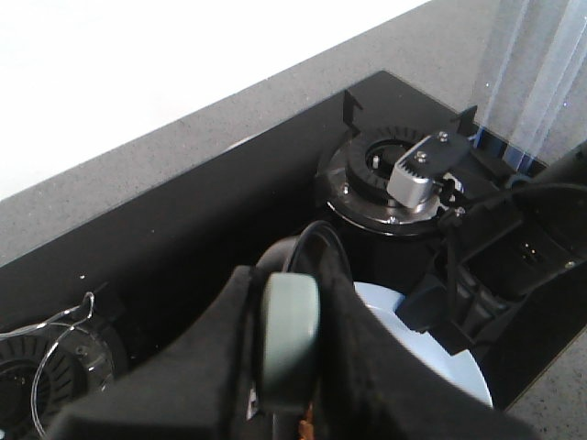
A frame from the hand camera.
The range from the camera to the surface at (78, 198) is 54.0 cm.
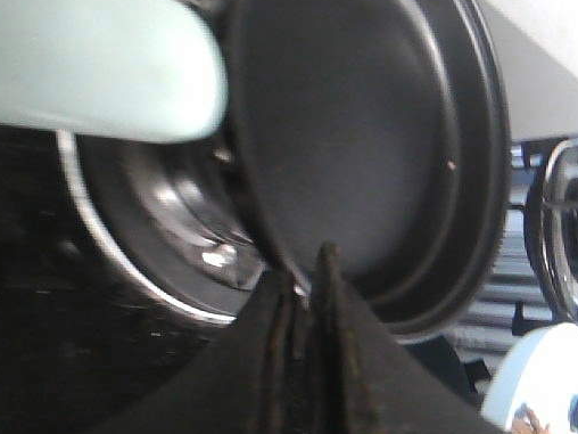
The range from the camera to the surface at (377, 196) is 23.3 cm.
